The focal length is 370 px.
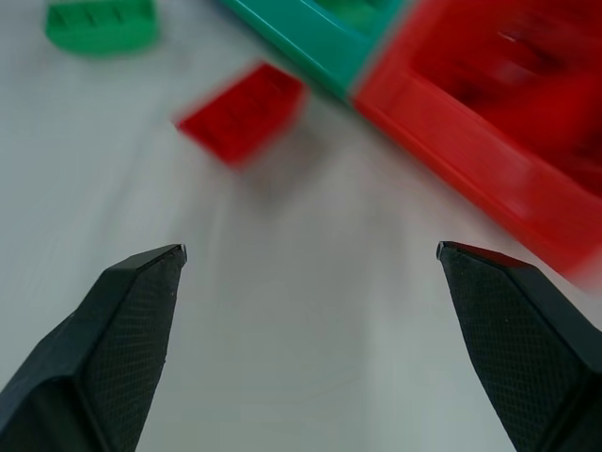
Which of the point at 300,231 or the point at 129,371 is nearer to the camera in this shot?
the point at 129,371

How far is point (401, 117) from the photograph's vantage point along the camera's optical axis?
0.524 feet

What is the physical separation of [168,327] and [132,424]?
0.080ft

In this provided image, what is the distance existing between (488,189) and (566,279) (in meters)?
0.05

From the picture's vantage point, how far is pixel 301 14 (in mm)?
181

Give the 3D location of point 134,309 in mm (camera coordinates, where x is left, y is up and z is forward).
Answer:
(31, -16, 70)

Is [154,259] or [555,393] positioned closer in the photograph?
[555,393]

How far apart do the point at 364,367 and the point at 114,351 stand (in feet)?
0.33

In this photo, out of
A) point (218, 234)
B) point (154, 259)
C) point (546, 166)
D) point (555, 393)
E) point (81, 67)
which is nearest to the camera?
point (555, 393)

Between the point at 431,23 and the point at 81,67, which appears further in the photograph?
the point at 81,67

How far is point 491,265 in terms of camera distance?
7.8 centimetres

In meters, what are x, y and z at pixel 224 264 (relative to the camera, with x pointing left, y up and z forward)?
(0.031, -0.017, 0.163)

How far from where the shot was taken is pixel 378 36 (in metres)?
0.16

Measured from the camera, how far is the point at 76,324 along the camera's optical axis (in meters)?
0.06

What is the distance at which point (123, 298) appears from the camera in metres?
0.07

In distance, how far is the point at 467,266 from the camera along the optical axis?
3.48 inches

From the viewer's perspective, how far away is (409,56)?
159 millimetres

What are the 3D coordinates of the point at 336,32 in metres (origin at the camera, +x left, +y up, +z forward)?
(-0.018, 0.089, 0.171)

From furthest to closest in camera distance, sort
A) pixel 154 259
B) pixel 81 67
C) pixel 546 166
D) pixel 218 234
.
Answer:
1. pixel 81 67
2. pixel 218 234
3. pixel 546 166
4. pixel 154 259

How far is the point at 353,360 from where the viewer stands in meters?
0.14

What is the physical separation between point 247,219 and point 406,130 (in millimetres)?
82

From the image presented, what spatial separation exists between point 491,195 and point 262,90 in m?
0.11

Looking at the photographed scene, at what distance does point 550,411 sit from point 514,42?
7.76 inches
